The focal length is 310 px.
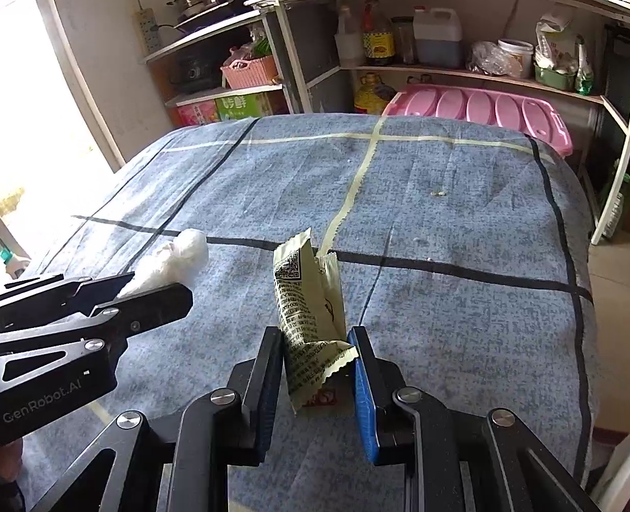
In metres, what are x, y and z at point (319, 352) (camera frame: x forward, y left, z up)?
(0.102, -0.002, -0.032)

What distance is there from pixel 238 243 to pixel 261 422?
0.170m

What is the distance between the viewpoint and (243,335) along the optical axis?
17.0 centimetres

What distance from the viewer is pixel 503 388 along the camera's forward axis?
4.49 inches

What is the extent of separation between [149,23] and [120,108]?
41.4 cm

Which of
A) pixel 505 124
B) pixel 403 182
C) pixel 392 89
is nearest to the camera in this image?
pixel 403 182

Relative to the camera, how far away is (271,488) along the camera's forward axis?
0.108 meters

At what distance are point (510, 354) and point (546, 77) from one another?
3.392 feet

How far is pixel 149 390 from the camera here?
154mm

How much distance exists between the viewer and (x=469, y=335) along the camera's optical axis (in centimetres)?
13.7

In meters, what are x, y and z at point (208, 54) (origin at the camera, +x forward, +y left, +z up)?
(1.049, 0.439, 0.839)

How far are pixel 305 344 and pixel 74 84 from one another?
1449 mm

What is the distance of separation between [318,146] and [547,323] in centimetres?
25.4

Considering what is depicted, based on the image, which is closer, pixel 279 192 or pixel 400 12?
pixel 279 192

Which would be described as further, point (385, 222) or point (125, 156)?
point (125, 156)

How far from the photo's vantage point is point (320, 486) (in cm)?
10.5

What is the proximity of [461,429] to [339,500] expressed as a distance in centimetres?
7.2

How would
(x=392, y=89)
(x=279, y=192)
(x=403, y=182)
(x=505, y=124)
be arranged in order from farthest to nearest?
1. (x=392, y=89)
2. (x=505, y=124)
3. (x=279, y=192)
4. (x=403, y=182)

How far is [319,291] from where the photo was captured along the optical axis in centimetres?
13.2

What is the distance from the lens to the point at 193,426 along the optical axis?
0.203 feet

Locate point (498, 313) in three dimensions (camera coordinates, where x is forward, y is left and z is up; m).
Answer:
(0.141, -0.095, -0.030)

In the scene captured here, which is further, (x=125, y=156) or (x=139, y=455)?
(x=125, y=156)

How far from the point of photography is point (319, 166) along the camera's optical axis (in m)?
0.280
